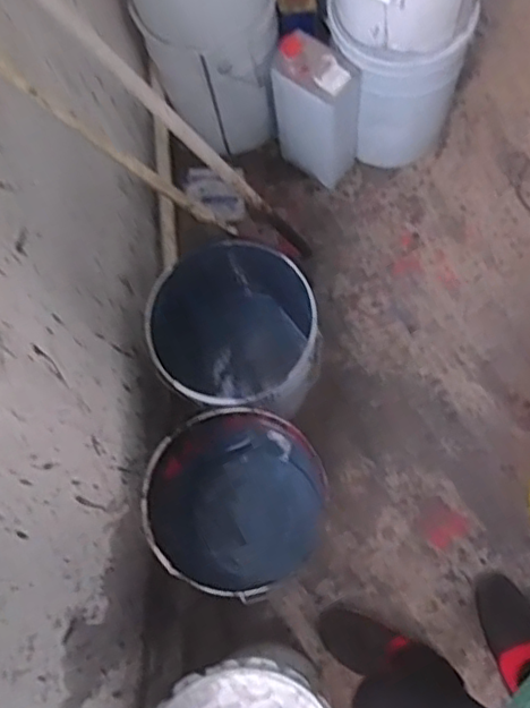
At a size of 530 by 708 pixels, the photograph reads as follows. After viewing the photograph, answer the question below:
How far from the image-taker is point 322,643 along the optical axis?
1.30 m

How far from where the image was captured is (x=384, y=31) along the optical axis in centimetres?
121.4

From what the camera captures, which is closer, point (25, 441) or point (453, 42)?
point (25, 441)

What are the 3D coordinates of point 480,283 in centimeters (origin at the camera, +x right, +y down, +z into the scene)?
(48.9, -15.9, 149.3)

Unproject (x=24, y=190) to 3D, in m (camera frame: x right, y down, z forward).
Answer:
(-0.298, -0.202, 0.866)

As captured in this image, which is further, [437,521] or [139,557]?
[437,521]

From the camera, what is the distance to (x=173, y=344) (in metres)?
1.25

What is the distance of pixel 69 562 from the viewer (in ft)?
2.86

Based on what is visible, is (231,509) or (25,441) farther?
(231,509)

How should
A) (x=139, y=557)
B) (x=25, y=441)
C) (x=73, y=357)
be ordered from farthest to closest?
1. (x=139, y=557)
2. (x=73, y=357)
3. (x=25, y=441)

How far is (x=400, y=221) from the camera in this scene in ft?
5.14

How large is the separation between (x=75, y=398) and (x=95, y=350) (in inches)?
5.18

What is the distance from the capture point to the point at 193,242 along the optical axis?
1529 millimetres

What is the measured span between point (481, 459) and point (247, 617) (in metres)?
0.58

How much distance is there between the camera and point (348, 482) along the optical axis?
137.5cm

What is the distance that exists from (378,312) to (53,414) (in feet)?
2.73

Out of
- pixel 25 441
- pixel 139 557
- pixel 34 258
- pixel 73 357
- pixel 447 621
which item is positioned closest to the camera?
pixel 25 441

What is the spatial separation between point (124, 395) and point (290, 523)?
42.6 cm

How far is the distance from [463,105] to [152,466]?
3.737 ft

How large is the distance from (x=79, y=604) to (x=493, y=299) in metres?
1.06

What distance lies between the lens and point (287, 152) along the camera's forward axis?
1562 millimetres

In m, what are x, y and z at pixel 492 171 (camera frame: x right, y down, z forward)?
(0.540, -0.433, 1.573)

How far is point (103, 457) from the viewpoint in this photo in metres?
1.04
